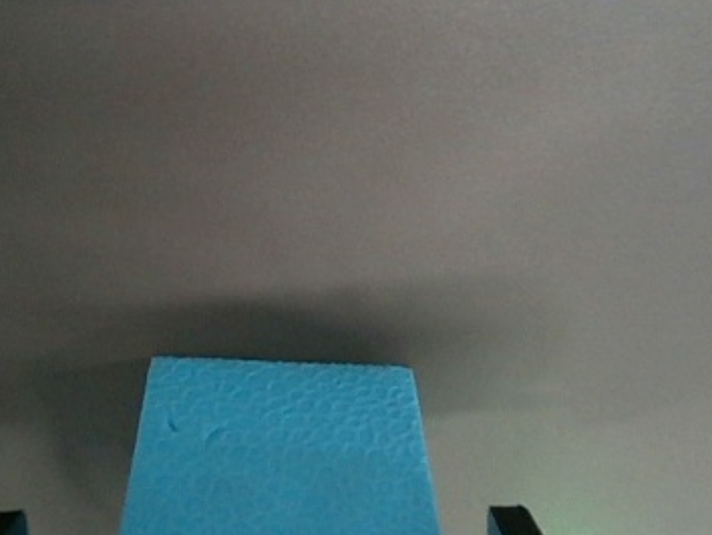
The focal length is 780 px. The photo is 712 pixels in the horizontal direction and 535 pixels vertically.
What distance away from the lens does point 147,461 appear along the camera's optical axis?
0.14 m

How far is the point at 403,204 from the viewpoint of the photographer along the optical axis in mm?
148

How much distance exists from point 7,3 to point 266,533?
98mm

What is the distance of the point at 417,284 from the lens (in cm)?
16.1

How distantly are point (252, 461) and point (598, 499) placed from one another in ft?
0.36

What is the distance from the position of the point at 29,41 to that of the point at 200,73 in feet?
0.09

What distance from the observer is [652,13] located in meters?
0.13

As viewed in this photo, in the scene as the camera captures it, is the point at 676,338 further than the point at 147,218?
Yes

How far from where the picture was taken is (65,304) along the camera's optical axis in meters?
0.16

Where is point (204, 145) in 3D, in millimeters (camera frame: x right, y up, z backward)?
(-27, 22, -136)

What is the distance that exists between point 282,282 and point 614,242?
6.7cm

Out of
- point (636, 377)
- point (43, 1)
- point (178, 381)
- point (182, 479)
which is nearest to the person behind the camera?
point (43, 1)

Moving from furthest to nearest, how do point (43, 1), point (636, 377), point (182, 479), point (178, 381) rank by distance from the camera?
1. point (636, 377)
2. point (178, 381)
3. point (182, 479)
4. point (43, 1)

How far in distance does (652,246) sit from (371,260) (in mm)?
57

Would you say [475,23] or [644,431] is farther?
[644,431]

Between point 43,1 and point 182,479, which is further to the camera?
point 182,479

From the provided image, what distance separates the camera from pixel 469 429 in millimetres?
192

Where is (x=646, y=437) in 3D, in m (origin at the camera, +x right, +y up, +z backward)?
(0.072, -0.042, -0.198)

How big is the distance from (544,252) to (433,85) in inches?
1.77

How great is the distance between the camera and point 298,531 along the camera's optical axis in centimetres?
13.8

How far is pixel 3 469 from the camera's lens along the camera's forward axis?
0.19 metres

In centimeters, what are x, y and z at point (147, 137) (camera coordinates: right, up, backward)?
(-3.7, 2.3, -13.4)

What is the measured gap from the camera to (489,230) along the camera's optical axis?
0.15 meters
